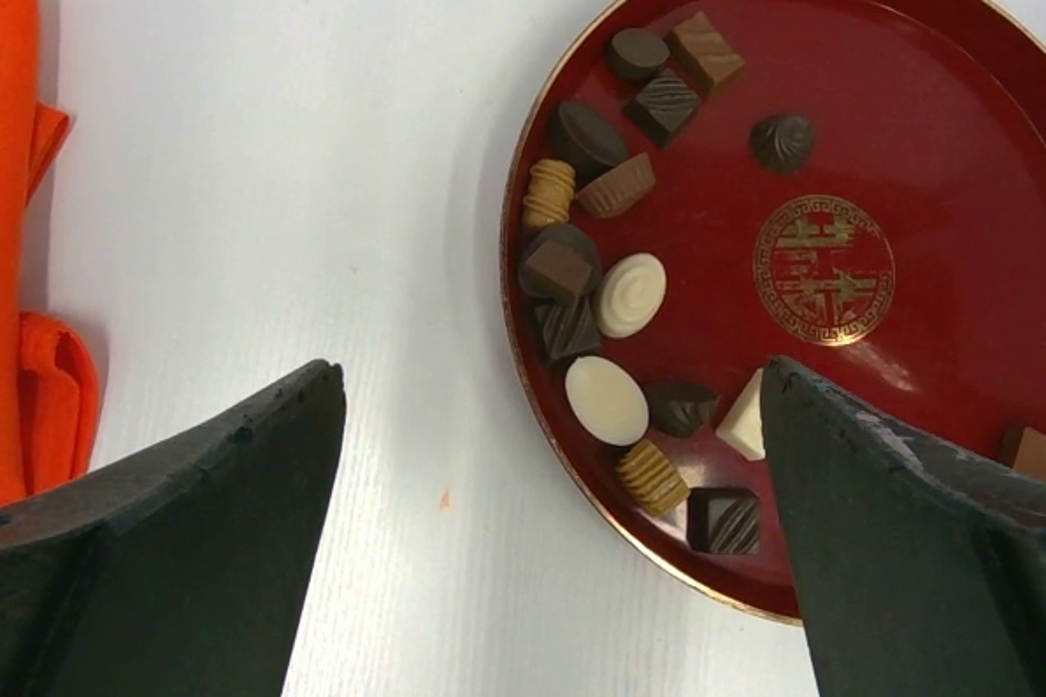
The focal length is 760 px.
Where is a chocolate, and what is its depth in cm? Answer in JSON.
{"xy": [664, 104], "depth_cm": 33.6}
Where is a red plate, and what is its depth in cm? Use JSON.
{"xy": [978, 327], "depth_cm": 35.6}
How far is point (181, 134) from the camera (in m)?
0.317
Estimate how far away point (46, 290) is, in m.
0.300
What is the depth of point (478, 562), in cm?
30.9
